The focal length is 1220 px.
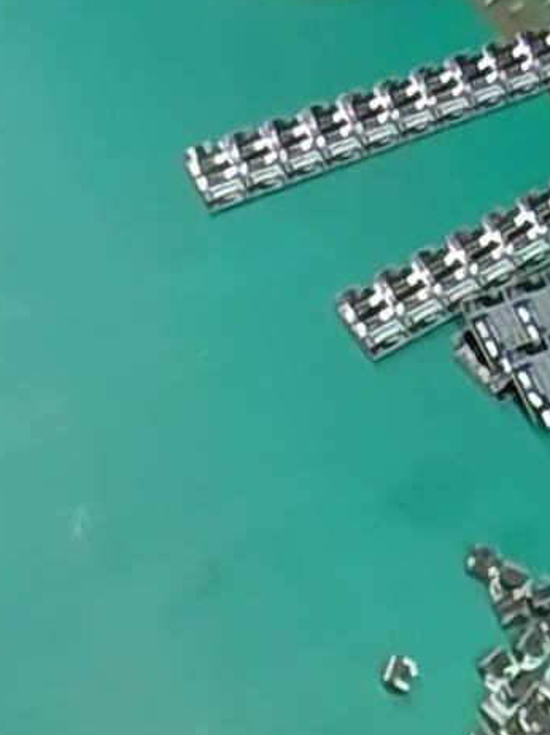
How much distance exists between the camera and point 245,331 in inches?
11.35

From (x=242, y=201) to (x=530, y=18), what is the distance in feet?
0.34

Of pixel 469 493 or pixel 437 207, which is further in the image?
pixel 437 207

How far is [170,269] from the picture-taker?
29.7 centimetres

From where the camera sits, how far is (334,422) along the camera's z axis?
0.915 ft

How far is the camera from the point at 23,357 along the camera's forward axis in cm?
28.6

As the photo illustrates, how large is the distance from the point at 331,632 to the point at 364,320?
0.07 m

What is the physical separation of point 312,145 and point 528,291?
2.76 inches

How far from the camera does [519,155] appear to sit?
31.3cm

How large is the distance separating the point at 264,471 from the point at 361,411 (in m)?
0.03

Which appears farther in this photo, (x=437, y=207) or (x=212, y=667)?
(x=437, y=207)

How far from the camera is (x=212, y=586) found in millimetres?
263

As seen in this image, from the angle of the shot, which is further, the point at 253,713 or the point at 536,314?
the point at 536,314

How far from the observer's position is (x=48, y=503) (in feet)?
0.89

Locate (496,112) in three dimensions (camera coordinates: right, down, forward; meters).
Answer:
(0.059, -0.068, 0.320)

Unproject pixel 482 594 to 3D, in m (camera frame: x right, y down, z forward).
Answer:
(0.044, 0.048, 0.260)

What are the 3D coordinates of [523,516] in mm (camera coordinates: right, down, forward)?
(55, 32, 268)

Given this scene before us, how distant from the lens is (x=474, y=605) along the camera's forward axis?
0.849 feet

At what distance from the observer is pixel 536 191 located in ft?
1.00

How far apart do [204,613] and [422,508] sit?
5.2cm

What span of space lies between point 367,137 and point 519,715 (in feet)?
0.49
